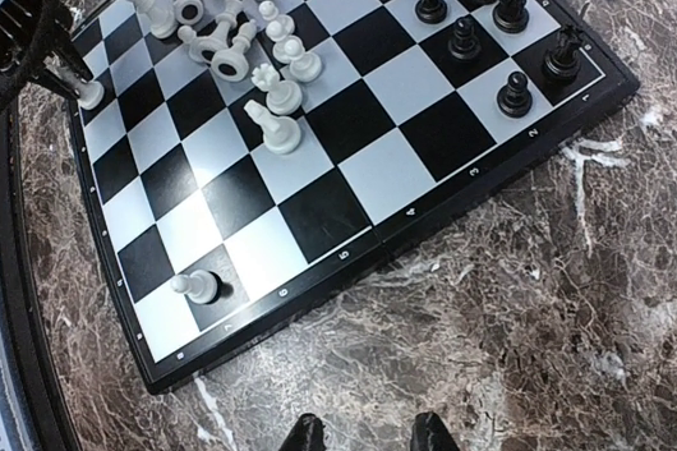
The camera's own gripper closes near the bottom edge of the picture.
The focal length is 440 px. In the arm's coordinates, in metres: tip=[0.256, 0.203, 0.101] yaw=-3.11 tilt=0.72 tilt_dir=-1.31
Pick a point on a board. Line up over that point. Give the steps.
Board: pixel (408, 145)
Spot straight below the gripper: (410, 380)
Offset right in the picture ≈ 0.003 m
Offset up in the picture ≈ 0.102 m
Picture right, in the arm's axes = (cos(yaw), sin(yaw)) = (cos(-3.11), sin(-3.11)) = (-1.000, -0.032)
Picture up, in the arm's axes = (-sin(yaw), cos(yaw)) = (0.032, -1.000)
Move = offset right × picture right + offset up × picture up = 0.003 × (-1.000, -0.032) + 0.102 × (0.032, -1.000) = (0.000, -0.102) m
New position = tip + move = (0.256, 0.203) + (0.000, -0.102) = (0.256, 0.101) m
Length of the move = √(0.000² + (-0.102)²) = 0.102 m
Lined up before moving (within 0.02 m)? 0.102 ≥ 0.02, so no
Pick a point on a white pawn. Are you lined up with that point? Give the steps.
White pawn: pixel (305, 63)
Spot straight below the gripper: (410, 380)
Offset right in the picture ≈ -0.042 m
Offset up in the picture ≈ 0.145 m
Picture right, in the arm's axes = (cos(yaw), sin(yaw)) = (cos(-3.11), sin(-3.11)) = (-1.000, -0.032)
Picture up, in the arm's axes = (-sin(yaw), cos(yaw)) = (0.032, -1.000)
Move = offset right × picture right + offset up × picture up = -0.042 × (-1.000, -0.032) + 0.145 × (0.032, -1.000) = (0.047, -0.144) m
New position = tip + move = (0.256, 0.203) + (0.047, -0.144) = (0.303, 0.059) m
Length of the move = √(0.047² + (-0.144)²) = 0.151 m
Lined up (within 0.02 m)? 0.151 ≥ 0.02, so no
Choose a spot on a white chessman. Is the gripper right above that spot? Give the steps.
White chessman: pixel (285, 97)
Spot straight below the gripper: (410, 380)
Offset right in the picture ≈ -0.052 m
Offset up in the picture ≈ 0.128 m
Picture right, in the arm's axes = (cos(yaw), sin(yaw)) = (cos(-3.11), sin(-3.11)) = (-1.000, -0.032)
Picture up, in the arm's axes = (-sin(yaw), cos(yaw)) = (0.032, -1.000)
Move = offset right × picture right + offset up × picture up = -0.052 × (-1.000, -0.032) + 0.128 × (0.032, -1.000) = (0.056, -0.126) m
New position = tip + move = (0.256, 0.203) + (0.056, -0.126) = (0.312, 0.077) m
Length of the move = √(0.056² + (-0.126)²) = 0.138 m
Lined up (within 0.02 m)? 0.138 ≥ 0.02, so no
